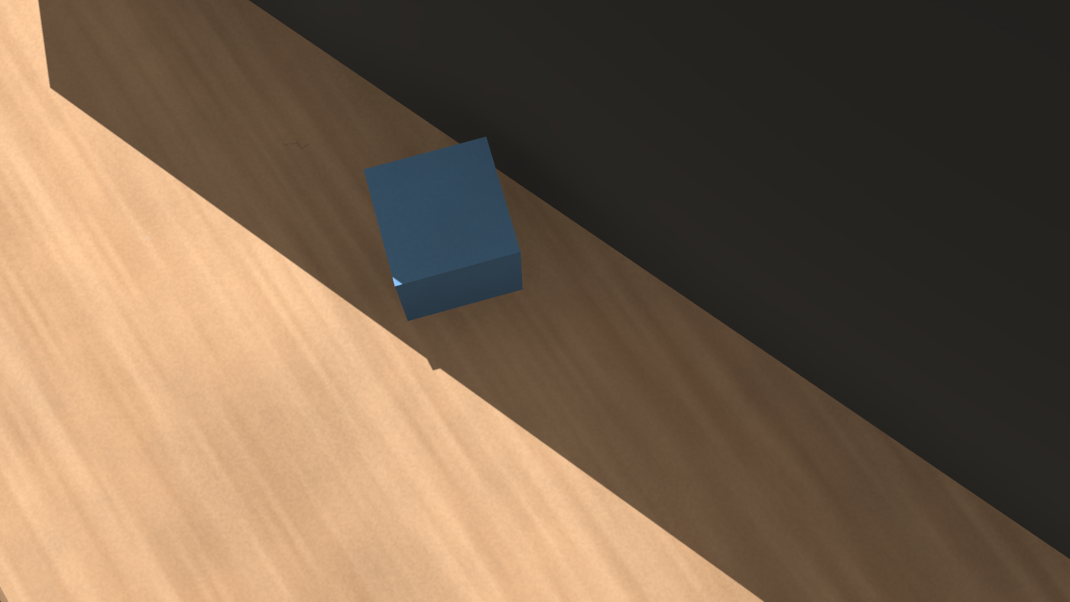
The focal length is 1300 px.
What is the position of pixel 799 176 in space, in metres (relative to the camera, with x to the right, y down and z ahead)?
(0.043, -0.020, 0.213)

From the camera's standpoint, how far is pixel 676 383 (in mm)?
296

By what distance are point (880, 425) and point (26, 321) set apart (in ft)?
0.64

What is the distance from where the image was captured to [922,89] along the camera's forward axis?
0.555 feet

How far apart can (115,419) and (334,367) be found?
0.05 m

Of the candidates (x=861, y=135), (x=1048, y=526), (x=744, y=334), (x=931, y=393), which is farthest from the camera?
(x=744, y=334)

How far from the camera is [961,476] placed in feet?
0.93

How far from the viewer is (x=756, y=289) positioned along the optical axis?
269 mm

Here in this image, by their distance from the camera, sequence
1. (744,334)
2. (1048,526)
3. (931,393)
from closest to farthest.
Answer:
(931,393) → (1048,526) → (744,334)

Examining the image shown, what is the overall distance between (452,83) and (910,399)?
0.12 meters

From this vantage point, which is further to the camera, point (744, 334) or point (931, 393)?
point (744, 334)

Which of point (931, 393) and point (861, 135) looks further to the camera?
point (931, 393)

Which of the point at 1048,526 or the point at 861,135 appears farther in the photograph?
the point at 1048,526

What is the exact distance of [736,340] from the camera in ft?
0.98

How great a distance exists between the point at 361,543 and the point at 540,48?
0.387 ft

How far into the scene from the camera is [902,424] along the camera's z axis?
0.28 meters

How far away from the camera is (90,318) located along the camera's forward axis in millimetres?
301

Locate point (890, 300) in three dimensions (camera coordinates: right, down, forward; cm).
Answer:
(6.3, 0.0, 23.1)

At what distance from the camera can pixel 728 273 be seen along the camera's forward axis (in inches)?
10.65

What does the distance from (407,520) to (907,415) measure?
11.0 centimetres

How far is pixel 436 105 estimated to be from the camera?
30.0 centimetres

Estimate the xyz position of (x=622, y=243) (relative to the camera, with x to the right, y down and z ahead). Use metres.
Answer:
(0.020, -0.013, 0.298)

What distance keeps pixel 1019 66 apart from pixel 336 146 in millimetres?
192
